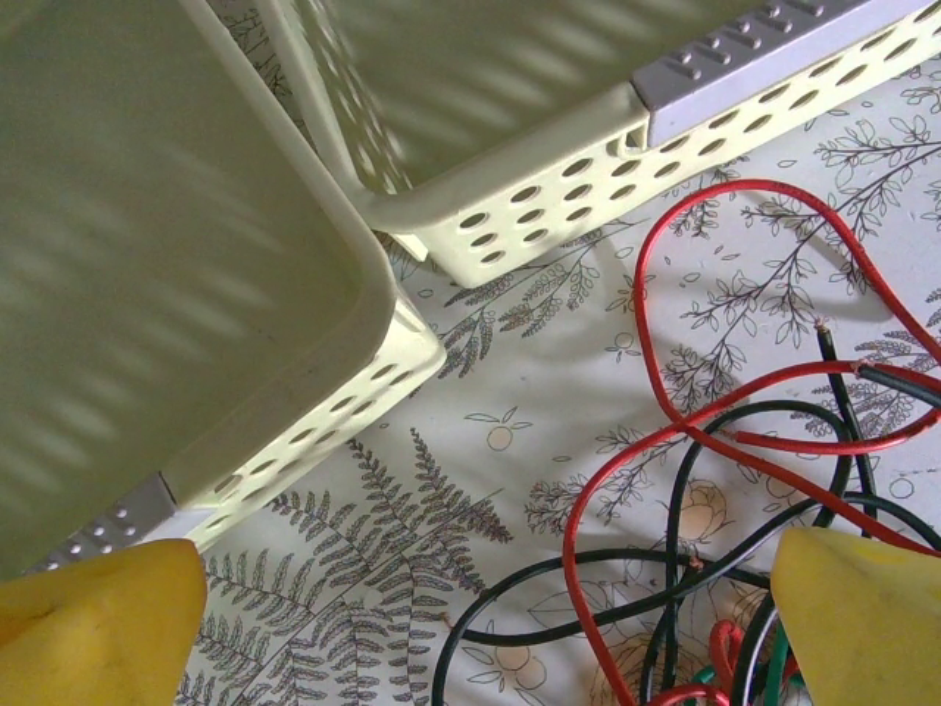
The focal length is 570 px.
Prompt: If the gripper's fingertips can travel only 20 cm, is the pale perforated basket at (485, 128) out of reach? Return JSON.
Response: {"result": false}

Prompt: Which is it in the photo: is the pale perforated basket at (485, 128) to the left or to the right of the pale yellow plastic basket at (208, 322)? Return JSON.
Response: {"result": "right"}

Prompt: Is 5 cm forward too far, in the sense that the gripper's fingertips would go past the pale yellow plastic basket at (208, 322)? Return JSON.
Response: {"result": false}

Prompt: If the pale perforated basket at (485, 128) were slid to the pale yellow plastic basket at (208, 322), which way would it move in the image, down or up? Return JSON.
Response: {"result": "down"}

